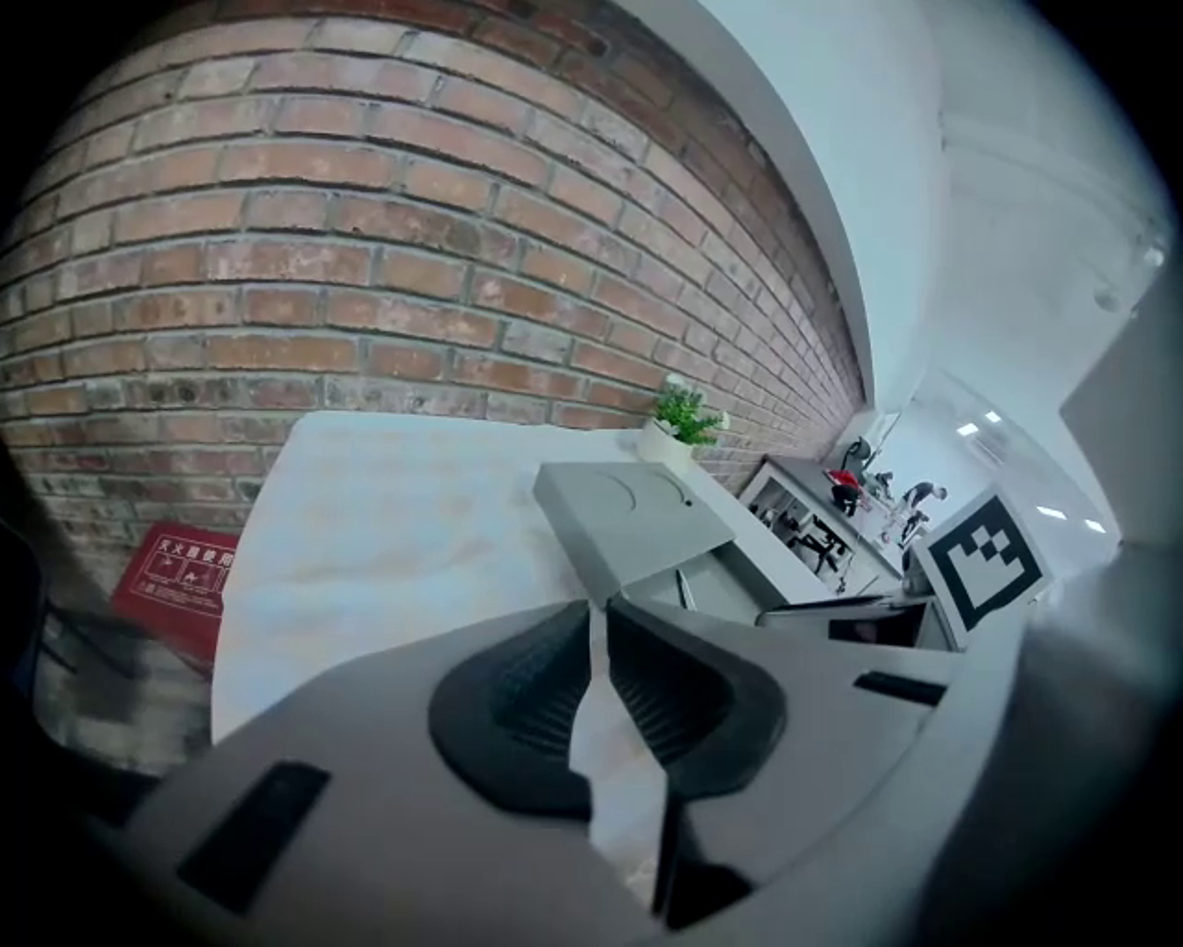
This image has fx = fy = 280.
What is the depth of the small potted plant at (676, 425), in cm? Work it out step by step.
Real size ≈ 12.7 cm
Edges: (655, 415), (712, 442)
Size in the image = √((712 - 655)² + (442 - 415)²) = 63 px
Distance from the camera = focal length · real size / size in the image = 280 · 12.7 / 63 = 56.4 cm
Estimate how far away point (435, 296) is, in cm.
30.2
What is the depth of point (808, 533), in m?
2.552
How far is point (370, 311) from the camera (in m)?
0.269
